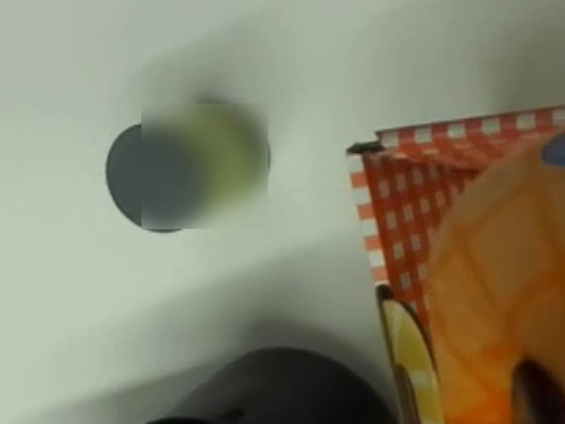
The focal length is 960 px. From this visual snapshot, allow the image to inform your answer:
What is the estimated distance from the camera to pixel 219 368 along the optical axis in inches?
18.46

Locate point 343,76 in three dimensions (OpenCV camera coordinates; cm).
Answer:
(2.6, -5.6, 41.0)

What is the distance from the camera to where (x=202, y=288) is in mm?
461

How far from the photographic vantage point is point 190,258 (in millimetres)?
460

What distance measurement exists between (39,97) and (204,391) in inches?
6.49

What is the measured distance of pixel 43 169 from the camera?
48.0 centimetres

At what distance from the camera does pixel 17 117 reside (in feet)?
1.572

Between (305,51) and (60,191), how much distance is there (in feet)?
0.475

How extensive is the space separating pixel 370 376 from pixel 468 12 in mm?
166

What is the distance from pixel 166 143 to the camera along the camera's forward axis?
378 millimetres

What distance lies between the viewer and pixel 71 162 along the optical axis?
0.473 metres

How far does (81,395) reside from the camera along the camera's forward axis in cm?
50.6

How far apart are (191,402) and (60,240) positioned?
13.5 cm

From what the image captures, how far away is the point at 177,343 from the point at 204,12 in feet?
0.516

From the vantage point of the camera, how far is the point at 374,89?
1.332 ft

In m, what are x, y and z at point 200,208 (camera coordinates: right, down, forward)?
(-0.031, -0.001, 0.379)

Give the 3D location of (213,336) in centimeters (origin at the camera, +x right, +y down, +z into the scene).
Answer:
(-3.2, 6.1, 46.5)
